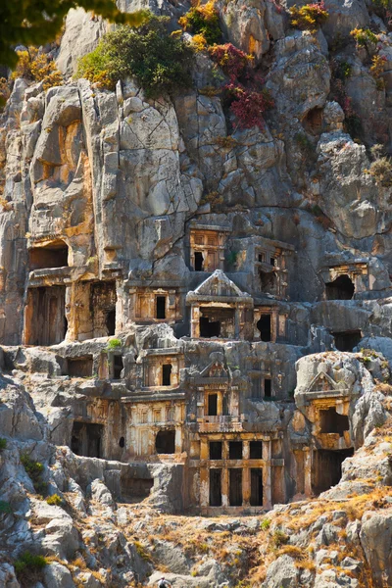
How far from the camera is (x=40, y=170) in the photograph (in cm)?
5856

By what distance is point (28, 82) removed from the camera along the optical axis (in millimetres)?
63875

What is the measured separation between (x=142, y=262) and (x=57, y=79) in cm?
1589

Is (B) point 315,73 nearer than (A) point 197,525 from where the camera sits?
No

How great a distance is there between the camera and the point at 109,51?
189ft

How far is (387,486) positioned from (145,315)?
20695 millimetres

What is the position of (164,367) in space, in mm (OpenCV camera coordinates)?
(-1810, 4149, 51188)

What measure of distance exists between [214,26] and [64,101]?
1182 centimetres

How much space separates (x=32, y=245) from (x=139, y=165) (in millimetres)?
8822

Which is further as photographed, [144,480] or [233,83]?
[233,83]

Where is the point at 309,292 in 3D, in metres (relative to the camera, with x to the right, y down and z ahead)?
(7.29, -0.09, 57.97)

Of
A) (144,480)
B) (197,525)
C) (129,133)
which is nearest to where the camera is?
(197,525)

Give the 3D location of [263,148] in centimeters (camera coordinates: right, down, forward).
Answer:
(436, -946, 5856)

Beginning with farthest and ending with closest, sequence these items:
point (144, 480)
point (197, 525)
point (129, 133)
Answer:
1. point (129, 133)
2. point (144, 480)
3. point (197, 525)

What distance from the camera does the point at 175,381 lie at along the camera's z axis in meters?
49.5

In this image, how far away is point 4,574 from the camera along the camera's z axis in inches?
1188

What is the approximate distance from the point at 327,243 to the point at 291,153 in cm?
681

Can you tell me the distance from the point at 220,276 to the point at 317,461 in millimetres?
12501

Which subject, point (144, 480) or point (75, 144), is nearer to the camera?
point (144, 480)

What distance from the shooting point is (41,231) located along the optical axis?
188 ft

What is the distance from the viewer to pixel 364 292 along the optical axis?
182 ft

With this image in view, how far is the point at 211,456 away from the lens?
161ft

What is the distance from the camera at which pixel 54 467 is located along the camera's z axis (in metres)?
38.2
